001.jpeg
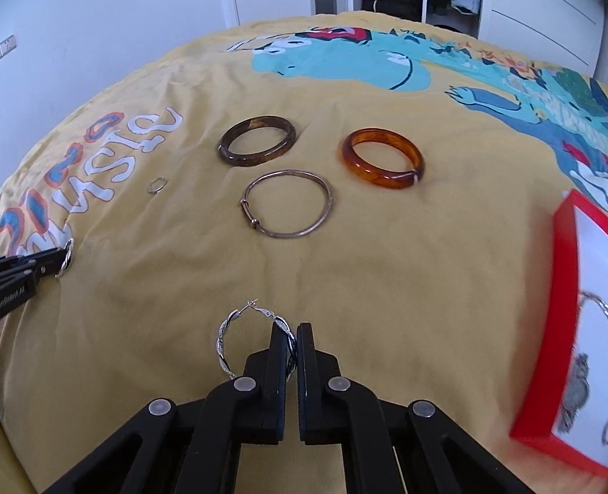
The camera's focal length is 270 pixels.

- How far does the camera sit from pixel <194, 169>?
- Approx. 23.0 centimetres.
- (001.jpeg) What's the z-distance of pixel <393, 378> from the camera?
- Approx. 12.2 centimetres.
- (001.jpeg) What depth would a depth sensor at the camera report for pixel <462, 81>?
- Approx. 34.1 centimetres.
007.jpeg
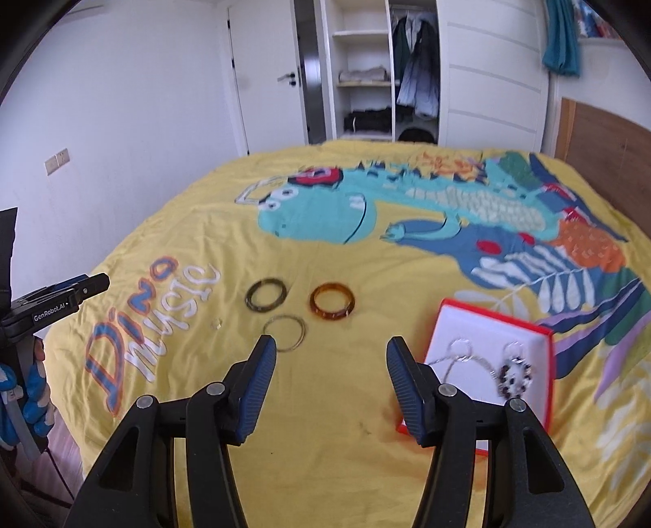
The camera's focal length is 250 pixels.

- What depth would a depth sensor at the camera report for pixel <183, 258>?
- Approx. 54.1 centimetres.
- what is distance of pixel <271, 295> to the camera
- Approx. 44.0 centimetres.
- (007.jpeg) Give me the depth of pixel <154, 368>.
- Approx. 32.2 centimetres.
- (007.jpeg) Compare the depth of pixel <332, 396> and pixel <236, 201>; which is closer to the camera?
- Pixel <332, 396>.
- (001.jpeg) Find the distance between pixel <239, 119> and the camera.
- Approx. 27.7 centimetres.
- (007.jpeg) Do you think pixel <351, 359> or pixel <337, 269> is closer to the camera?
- Pixel <351, 359>.
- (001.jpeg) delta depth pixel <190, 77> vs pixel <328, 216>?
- Approx. 19.3 centimetres.
